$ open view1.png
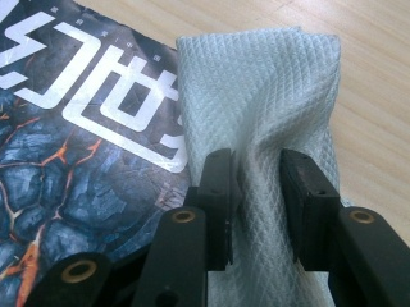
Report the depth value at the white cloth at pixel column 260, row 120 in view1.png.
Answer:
8.6 centimeters
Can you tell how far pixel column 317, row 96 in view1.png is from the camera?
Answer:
8.6 centimeters
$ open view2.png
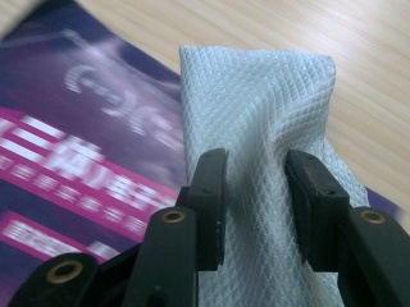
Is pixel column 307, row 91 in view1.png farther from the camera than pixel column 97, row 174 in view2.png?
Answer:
no
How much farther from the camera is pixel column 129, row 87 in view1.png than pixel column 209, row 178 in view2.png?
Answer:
6.4 centimeters
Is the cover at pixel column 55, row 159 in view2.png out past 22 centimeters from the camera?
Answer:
no
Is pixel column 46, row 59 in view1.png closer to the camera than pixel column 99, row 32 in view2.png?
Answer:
yes
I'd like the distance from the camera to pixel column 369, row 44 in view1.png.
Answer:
15.7 centimeters
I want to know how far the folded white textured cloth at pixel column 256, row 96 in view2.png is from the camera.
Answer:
9.6 centimeters
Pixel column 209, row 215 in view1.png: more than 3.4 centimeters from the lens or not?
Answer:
yes
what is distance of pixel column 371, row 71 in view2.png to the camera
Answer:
15.6 centimeters
